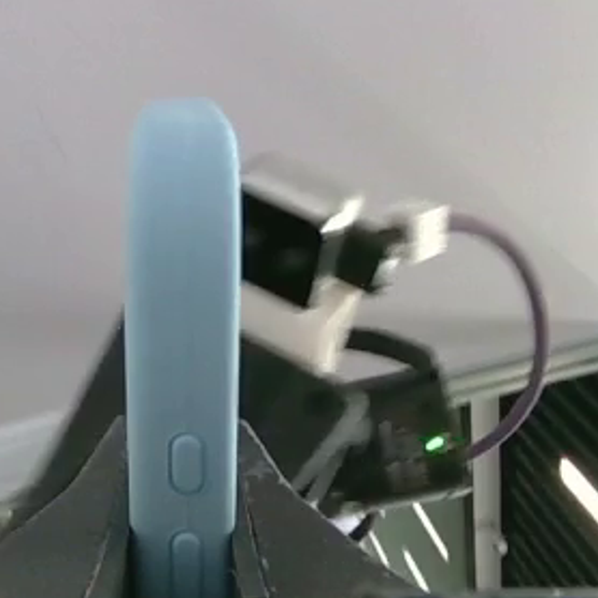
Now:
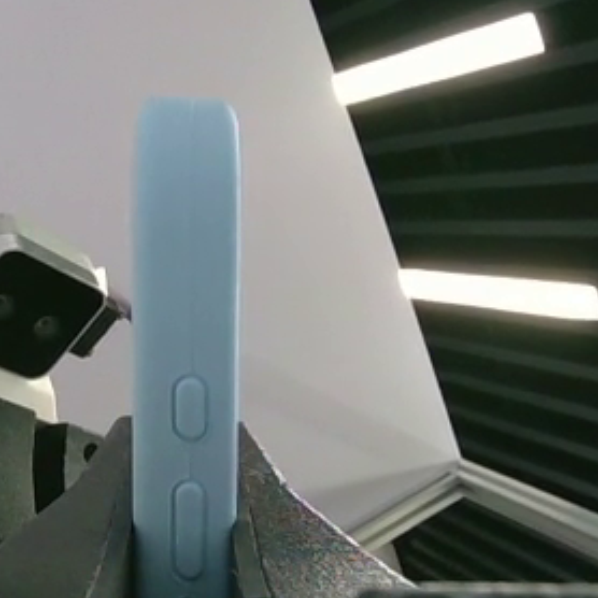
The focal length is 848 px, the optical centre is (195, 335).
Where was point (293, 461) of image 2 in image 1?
[467, 280]
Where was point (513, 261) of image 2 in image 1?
out of view
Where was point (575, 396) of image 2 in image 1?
out of view
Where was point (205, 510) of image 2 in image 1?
moved
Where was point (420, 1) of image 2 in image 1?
out of view
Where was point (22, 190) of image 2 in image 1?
out of view
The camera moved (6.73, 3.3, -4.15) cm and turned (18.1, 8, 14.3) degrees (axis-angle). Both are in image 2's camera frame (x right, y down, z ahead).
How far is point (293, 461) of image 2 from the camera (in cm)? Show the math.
Same point in image 1: (467, 280)
Lens distortion: small
Without the rotation = (467, 280) rotated by (-18.1, -8, -14.3) degrees = (357, 496)
Shift in x = 357 − 293 = 64 px
Pixels from centre = 357 − 195 = 162 px
Depth = (focal length × move right − pixels from centre × move ahead) ÷ shift = (848 × 6.73 − 162 × (-4.15)) ÷ 64 = (5707.04 − (-672.3)) ÷ 64 = 6379.34 ÷ 64 = 99.7 cm
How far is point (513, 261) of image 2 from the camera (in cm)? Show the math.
Same point in image 1: out of view, so can't triangulate
Depth by eye ≈ 285.1 cm
